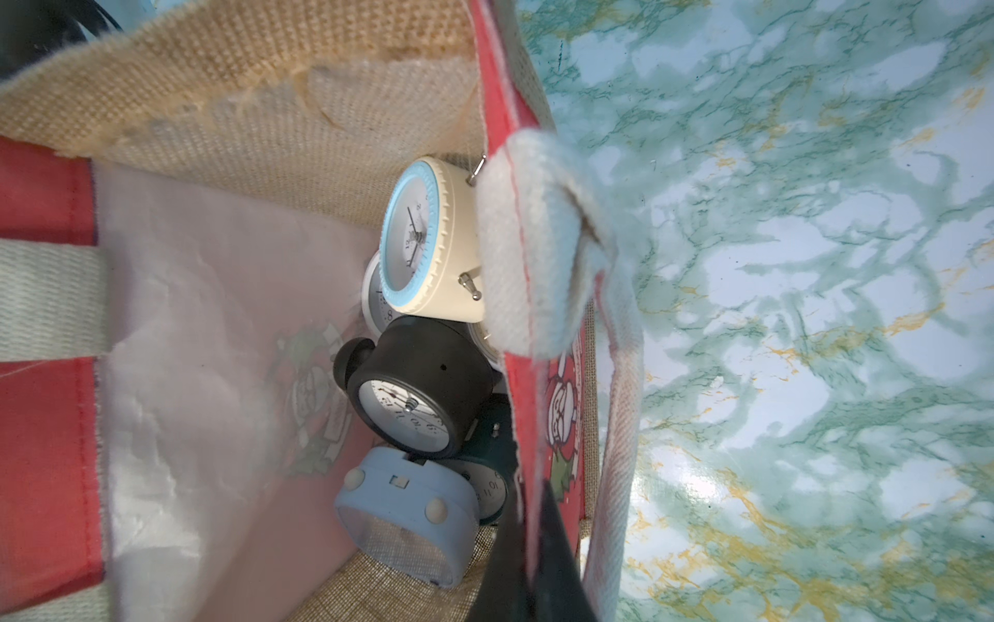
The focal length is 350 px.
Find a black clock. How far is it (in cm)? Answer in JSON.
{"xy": [419, 381], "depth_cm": 21.0}
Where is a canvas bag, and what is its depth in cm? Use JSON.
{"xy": [288, 104], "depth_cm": 10.8}
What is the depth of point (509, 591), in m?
0.061
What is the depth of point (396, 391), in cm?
21.2
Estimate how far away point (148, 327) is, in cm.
13.8
